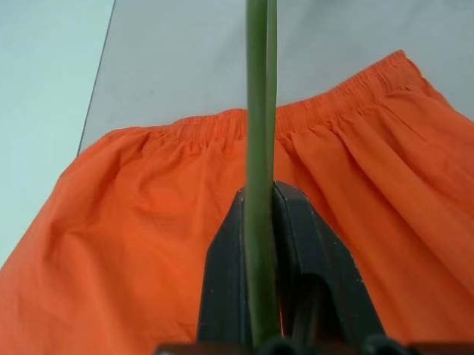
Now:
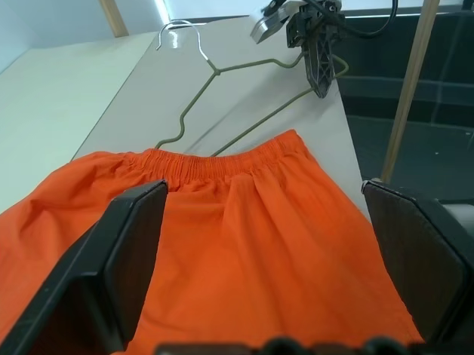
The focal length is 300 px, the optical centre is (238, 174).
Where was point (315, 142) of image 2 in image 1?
[420, 61]
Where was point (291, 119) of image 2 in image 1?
[372, 25]
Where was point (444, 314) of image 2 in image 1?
on the gripper
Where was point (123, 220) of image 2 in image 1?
on the gripper
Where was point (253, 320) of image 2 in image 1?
out of view
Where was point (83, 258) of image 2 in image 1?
on the gripper
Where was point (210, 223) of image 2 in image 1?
hidden
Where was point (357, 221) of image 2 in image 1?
out of view
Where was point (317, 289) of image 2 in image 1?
out of view
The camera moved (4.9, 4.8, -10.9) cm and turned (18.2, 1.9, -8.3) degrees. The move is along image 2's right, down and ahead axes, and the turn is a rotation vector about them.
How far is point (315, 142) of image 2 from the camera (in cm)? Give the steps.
Match in image 1: (420, 61)
Lens distortion: small
Corrected for the turn = (420, 61) rotated by (-18.2, -1.9, 8.3) degrees = (405, 186)
Parallax in x = 405 - 315 = 90 px
Pixels from centre = 405 - 238 = 167 px
Depth = (focal length * move right - pixels from centre * move ahead) / parallax = (300 * 4.9 - 167 * (-10.9)) / 90 = (1470 - (-1820.3)) / 90 = 3290.3 / 90 = 36.6 cm
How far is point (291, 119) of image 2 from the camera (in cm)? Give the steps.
Match in image 1: (372, 25)
Lens distortion: small
Corrected for the turn = (372, 25) rotated by (-18.2, -1.9, 8.3) degrees = (361, 149)
Parallax in x = 361 - 291 = 70 px
Pixels from centre = 361 - 238 = 123 px
Depth = (focal length * move right - pixels from centre * move ahead) / parallax = (300 * 4.9 - 123 * (-10.9)) / 70 = (1470 - (-1340.7)) / 70 = 2810.7 / 70 = 40.2 cm
